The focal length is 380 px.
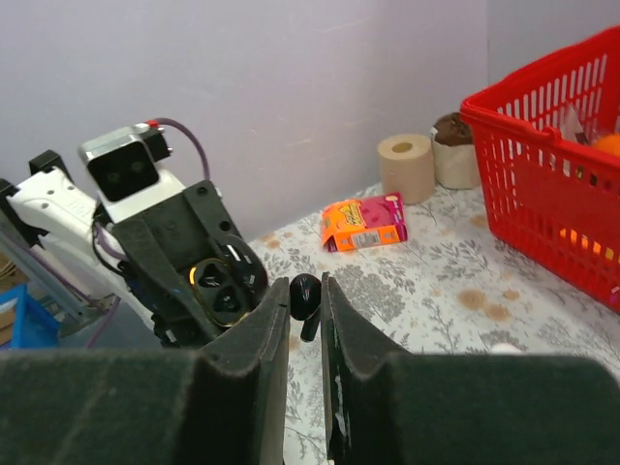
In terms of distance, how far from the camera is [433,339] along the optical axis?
1.752 feet

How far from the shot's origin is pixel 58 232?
0.464m

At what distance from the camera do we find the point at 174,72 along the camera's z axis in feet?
2.169

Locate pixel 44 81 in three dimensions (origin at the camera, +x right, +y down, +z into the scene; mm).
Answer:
(-427, -249, 604)

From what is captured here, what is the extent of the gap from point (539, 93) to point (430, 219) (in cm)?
26.8

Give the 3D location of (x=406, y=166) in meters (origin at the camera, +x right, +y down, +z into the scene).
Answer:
(0.182, -0.134, 0.721)

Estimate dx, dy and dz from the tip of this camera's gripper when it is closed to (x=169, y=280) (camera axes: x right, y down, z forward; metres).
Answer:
(-0.087, 0.008, 0.089)

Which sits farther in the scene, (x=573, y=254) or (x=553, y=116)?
(x=553, y=116)

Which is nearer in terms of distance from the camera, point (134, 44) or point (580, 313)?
point (580, 313)

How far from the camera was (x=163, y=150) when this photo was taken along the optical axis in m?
0.288

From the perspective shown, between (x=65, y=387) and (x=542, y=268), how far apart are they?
65.6cm

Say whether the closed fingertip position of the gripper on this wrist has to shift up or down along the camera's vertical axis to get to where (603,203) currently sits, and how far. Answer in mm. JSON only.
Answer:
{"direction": "up", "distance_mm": 55}

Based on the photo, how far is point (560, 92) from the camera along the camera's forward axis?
0.580 meters

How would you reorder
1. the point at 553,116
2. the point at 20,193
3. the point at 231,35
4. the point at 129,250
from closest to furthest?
the point at 129,250, the point at 20,193, the point at 553,116, the point at 231,35

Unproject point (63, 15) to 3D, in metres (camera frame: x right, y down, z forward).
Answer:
(-0.375, -0.335, 0.572)

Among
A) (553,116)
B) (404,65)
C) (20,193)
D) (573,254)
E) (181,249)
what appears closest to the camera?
(181,249)

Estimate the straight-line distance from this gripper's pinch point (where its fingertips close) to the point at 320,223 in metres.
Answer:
0.667

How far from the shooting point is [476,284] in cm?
58.5

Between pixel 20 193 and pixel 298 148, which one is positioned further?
pixel 298 148

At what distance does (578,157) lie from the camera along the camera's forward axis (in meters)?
0.393

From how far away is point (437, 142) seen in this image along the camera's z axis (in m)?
0.729

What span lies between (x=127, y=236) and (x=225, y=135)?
535 mm

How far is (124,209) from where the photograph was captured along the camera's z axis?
0.278m

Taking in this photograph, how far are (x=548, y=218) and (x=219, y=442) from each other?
0.560 meters

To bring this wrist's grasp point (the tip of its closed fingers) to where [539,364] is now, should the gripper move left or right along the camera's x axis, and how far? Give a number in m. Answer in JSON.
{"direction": "right", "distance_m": 0.022}

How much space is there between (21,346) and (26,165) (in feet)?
1.012

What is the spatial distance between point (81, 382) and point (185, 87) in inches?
28.87
